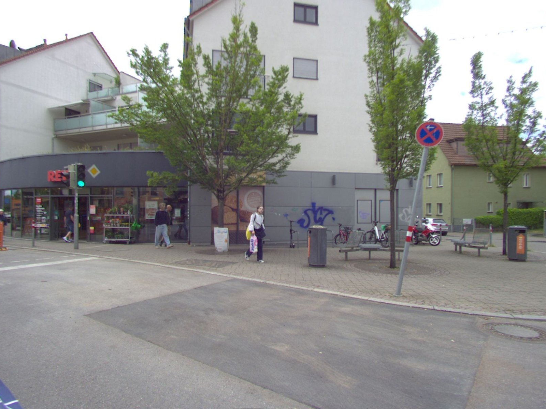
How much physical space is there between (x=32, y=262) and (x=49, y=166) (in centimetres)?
960

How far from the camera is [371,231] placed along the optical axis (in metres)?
16.2

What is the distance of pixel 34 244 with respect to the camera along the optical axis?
54.2ft

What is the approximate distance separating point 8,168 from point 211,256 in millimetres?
16057

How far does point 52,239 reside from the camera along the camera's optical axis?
17.6 metres

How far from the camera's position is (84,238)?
19755 millimetres

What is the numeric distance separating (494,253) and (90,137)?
2449cm

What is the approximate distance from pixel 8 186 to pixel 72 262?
13492mm

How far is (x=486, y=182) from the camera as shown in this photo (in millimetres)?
33609

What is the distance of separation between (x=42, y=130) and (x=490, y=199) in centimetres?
3879

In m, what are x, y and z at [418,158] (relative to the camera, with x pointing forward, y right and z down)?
(8.29, 3.45, -1.05)

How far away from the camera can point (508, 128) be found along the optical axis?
11668 mm

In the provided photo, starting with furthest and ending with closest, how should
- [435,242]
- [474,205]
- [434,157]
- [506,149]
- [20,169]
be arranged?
[474,205], [20,169], [435,242], [506,149], [434,157]

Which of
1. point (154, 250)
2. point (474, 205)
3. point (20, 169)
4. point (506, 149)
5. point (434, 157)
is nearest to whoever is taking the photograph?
point (434, 157)

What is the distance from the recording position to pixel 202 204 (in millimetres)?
16011

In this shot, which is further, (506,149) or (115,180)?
(115,180)

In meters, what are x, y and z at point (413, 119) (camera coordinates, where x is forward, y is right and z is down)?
(8.02, 3.20, -1.90)

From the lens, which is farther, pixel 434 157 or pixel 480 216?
pixel 480 216

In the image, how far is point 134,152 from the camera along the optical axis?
20143 millimetres

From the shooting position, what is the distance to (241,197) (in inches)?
656

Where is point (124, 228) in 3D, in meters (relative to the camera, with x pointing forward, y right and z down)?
(15.99, -7.16, 1.12)

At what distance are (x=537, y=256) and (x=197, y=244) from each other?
1309cm
